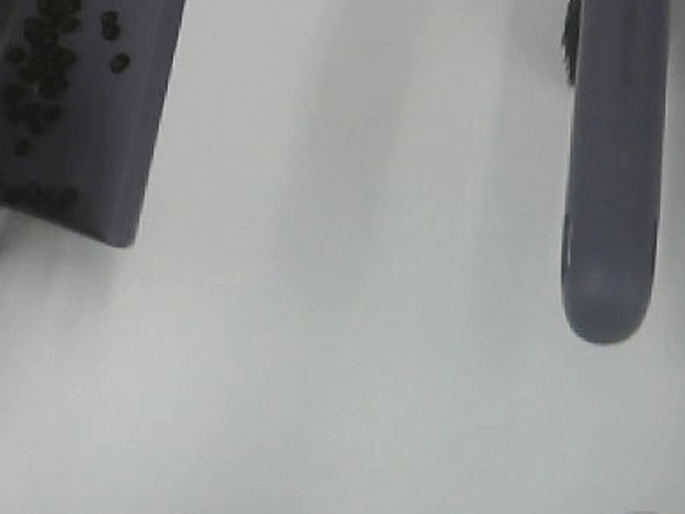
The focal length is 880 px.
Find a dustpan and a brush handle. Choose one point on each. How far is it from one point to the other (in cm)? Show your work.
Dustpan: pixel (60, 103), depth: about 46.5 cm
Brush handle: pixel (615, 191), depth: about 26.6 cm
Offset in the image plane: about 25.4 cm
Depth offset = 46.5 - 26.6 = 19.9 cm
Distance = sqrt(offset in the image plane^2 + depth offset^2) = sqrt(25.4^2 + 19.9^2) = 32.3 cm
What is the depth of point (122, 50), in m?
0.461
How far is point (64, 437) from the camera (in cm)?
44.6
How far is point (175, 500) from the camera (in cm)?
42.8
